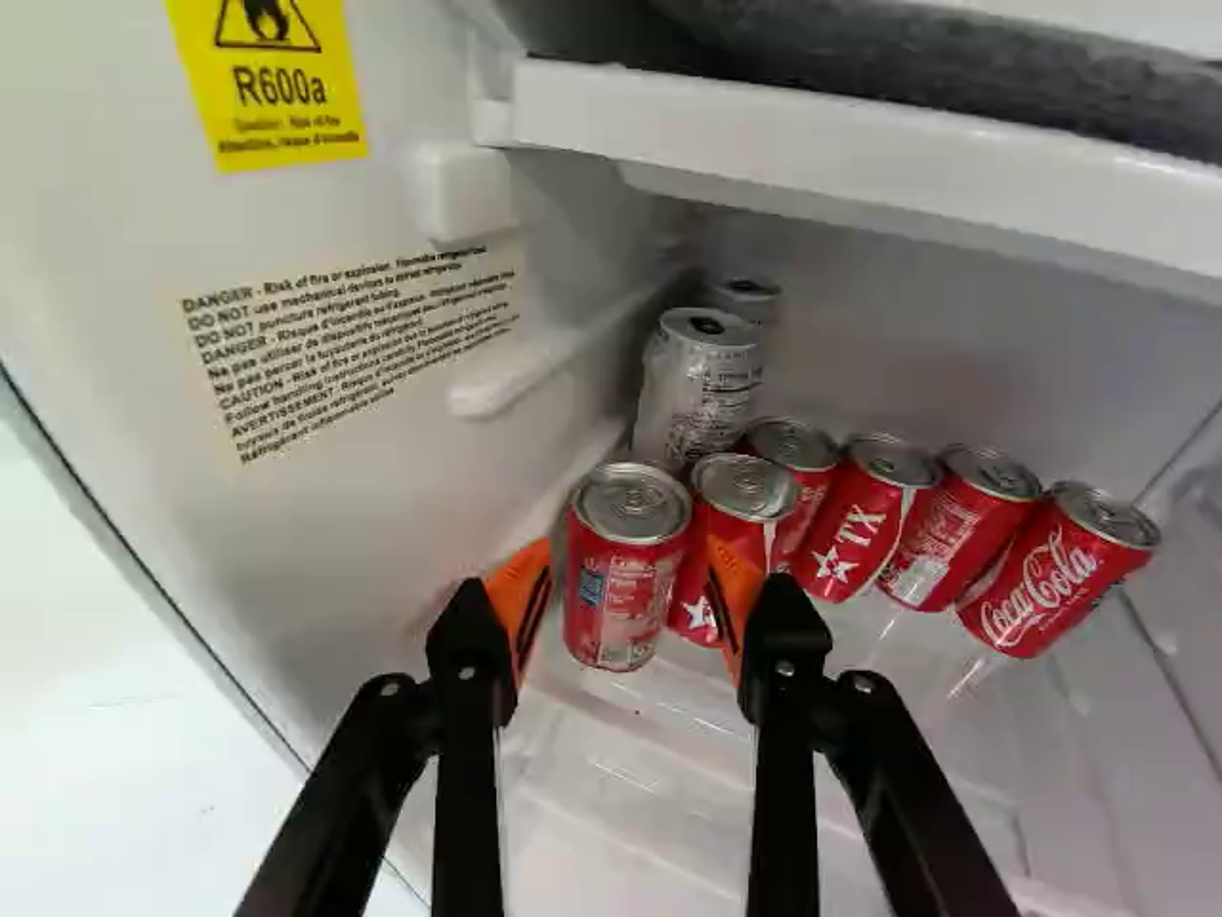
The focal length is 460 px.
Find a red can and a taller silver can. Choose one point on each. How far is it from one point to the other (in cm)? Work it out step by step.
Red can: at (986, 495), depth ~ 24.9 cm
Taller silver can: at (701, 352), depth ~ 22.7 cm
Gap across the image ~ 17.6 cm
Depth gap = 24.9 - 22.7 = 2.2 cm
Straight-line distance = sqrt(gap across the image**2 + depth gap**2) = sqrt(17.6**2 + 2.2**2) = 17.7 cm
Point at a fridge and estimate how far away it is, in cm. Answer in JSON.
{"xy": [325, 329], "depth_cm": 9.3}
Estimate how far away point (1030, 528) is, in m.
0.254
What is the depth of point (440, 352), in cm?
12.6
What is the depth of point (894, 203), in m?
0.089
